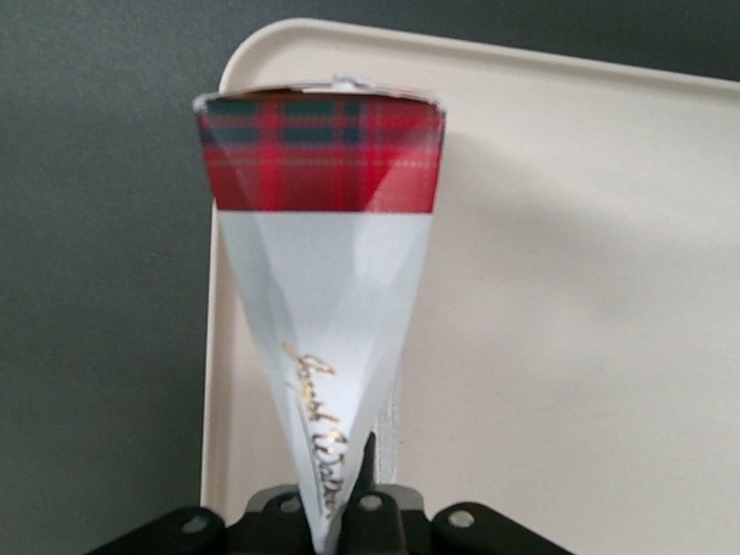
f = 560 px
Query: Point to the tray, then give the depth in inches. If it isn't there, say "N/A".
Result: (607, 356), 10.6 inches
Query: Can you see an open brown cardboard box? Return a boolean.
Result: false
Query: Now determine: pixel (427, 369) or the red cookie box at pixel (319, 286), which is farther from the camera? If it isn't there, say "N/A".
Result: pixel (427, 369)
